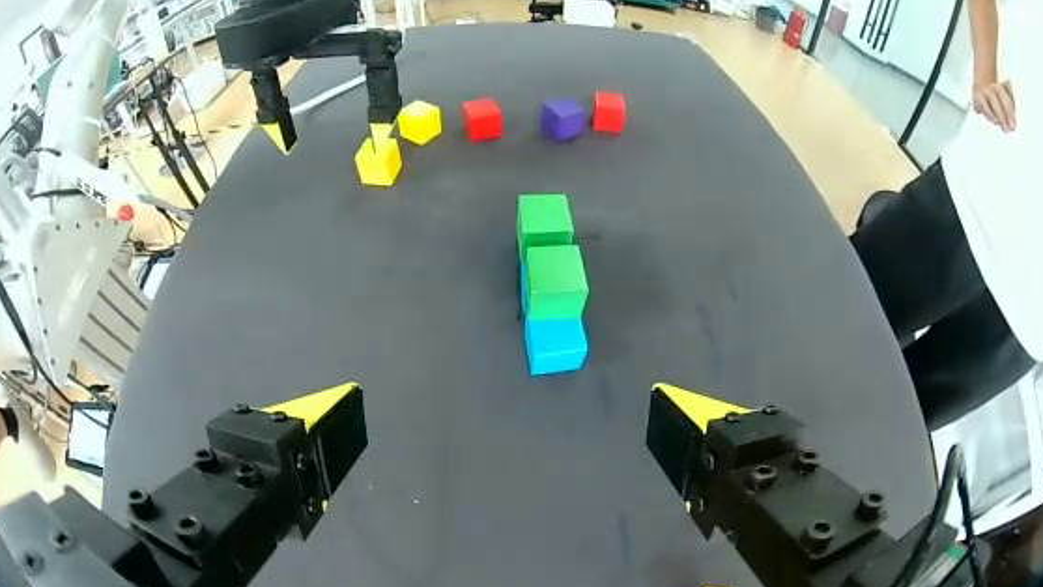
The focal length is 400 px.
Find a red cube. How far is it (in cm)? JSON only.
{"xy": [481, 114], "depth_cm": 35.7}
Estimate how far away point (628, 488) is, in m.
0.184
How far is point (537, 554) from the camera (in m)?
0.161
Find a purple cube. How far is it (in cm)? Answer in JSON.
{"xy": [565, 116], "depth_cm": 35.6}
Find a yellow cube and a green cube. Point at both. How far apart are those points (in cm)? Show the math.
Yellow cube: at (419, 120), depth ~ 35.4 cm
Green cube: at (556, 294), depth ~ 20.0 cm
Difference in the image plane ~ 18.7 cm
Depth difference = 35.4 - 20.0 = 15.4 cm
Straight-line distance = sqrt(difference in the image plane**2 + depth difference**2) = sqrt(18.7**2 + 15.4**2) = 24.2 cm
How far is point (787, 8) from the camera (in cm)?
294.8
